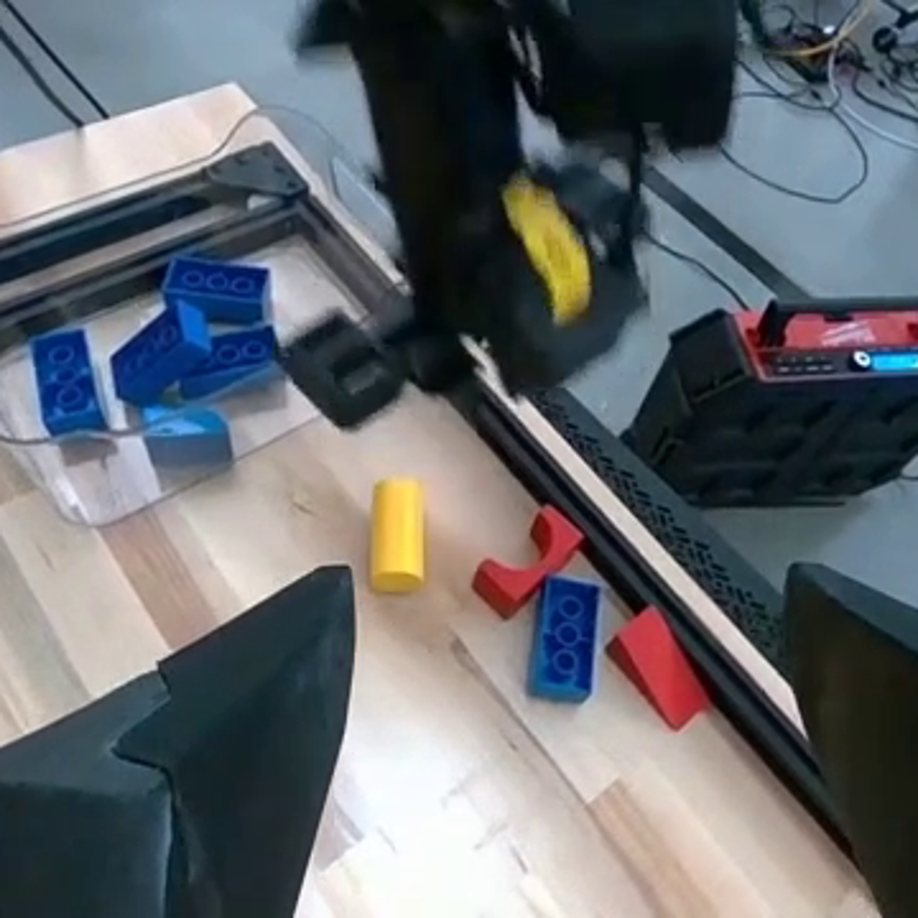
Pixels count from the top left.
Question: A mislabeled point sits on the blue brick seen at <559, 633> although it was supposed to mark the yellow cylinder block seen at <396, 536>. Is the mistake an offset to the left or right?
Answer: right

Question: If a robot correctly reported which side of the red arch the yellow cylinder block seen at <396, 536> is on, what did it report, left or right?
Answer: left

